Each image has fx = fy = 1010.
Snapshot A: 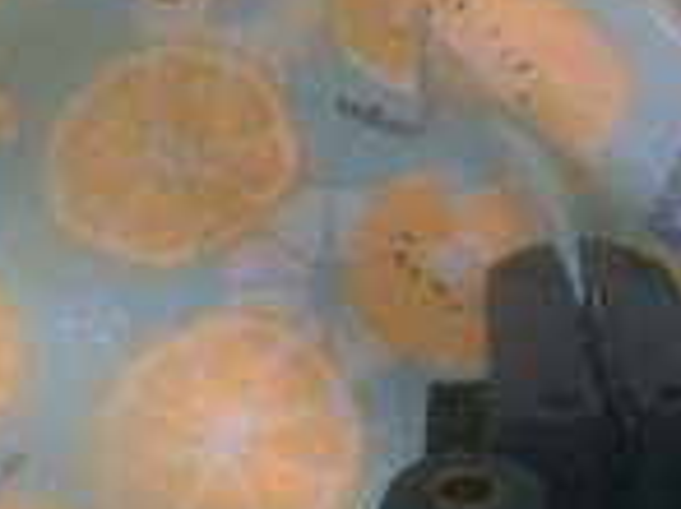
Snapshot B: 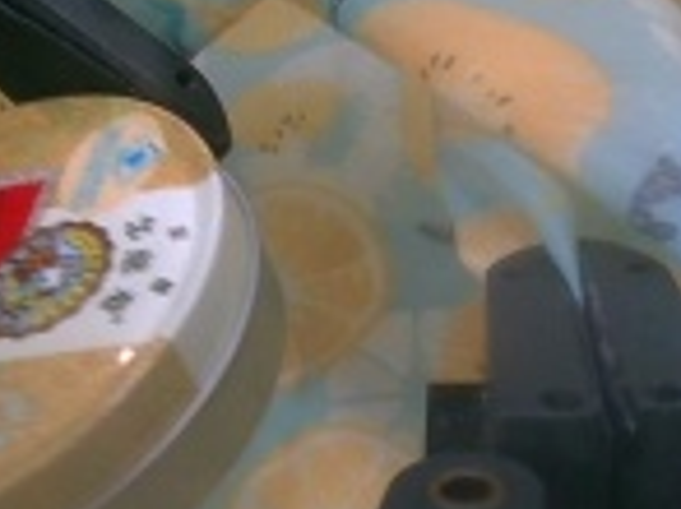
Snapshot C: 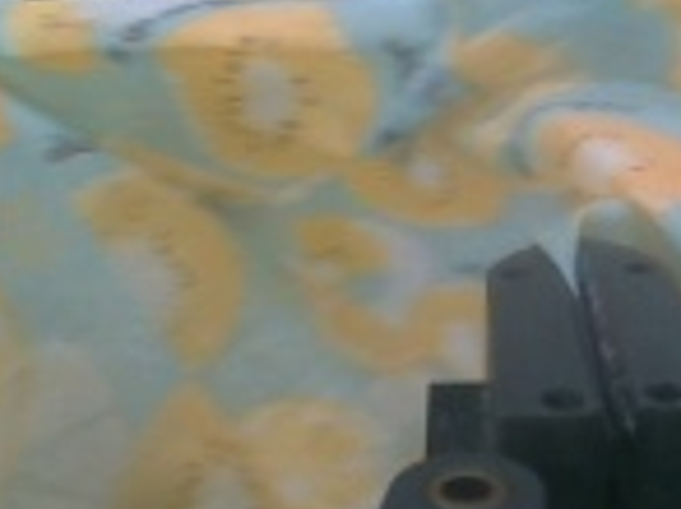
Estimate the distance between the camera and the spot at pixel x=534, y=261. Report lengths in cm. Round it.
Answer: 11 centimetres
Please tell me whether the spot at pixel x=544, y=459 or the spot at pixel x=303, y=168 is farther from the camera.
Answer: the spot at pixel x=303, y=168
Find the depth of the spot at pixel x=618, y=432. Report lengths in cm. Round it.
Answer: 8 centimetres
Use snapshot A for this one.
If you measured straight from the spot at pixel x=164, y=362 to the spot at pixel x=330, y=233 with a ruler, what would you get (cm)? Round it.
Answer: 4 centimetres
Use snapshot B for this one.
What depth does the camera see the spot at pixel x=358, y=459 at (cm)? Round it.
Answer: 20 centimetres
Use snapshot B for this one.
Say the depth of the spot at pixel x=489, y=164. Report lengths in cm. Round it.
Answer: 11 centimetres
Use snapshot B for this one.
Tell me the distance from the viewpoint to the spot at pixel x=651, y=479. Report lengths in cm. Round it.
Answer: 7 centimetres
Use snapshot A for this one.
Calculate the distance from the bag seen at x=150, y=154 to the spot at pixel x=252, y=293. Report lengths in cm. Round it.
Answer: 3 centimetres
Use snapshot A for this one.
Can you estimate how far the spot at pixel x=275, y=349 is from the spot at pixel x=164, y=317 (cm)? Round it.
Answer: 2 centimetres
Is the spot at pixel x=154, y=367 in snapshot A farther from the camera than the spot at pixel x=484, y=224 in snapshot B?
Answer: yes
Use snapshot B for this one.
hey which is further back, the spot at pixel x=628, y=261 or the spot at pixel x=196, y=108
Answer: the spot at pixel x=196, y=108
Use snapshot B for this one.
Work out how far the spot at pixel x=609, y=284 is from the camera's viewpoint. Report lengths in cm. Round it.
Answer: 9 centimetres
